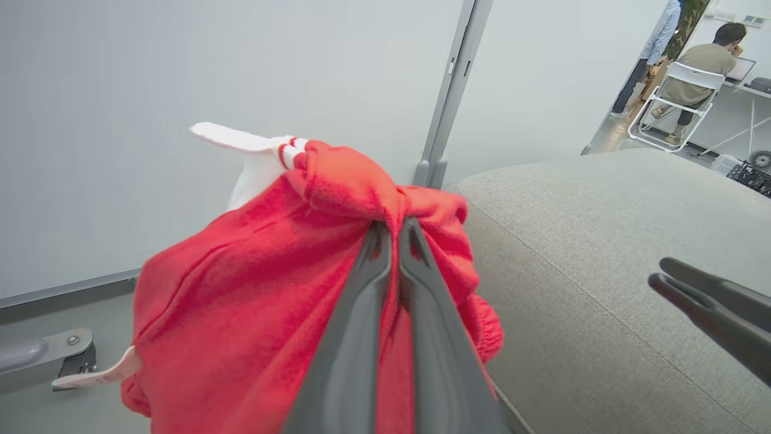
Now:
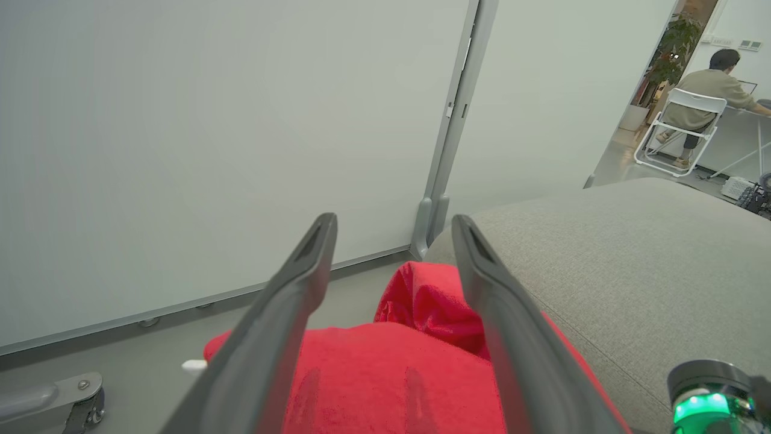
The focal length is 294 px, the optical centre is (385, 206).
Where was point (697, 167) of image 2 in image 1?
[688, 144]
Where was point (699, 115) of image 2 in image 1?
[695, 91]
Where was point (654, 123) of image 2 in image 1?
[650, 97]
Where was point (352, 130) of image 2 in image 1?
[350, 82]
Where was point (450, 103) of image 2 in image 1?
[453, 59]
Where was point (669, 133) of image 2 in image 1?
[664, 108]
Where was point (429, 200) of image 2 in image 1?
[426, 163]
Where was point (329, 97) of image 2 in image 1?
[327, 43]
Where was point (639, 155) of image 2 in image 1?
[633, 130]
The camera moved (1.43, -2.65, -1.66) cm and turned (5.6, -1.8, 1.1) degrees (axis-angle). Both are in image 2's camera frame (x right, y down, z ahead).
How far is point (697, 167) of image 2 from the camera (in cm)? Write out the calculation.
Same point in image 1: (688, 144)
Lens distortion: too large to triangulate
Depth by eye ≈ 314.6 cm
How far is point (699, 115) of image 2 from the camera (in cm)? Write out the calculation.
Same point in image 1: (695, 91)
Lens distortion: too large to triangulate
Depth by eye ≈ 249.1 cm
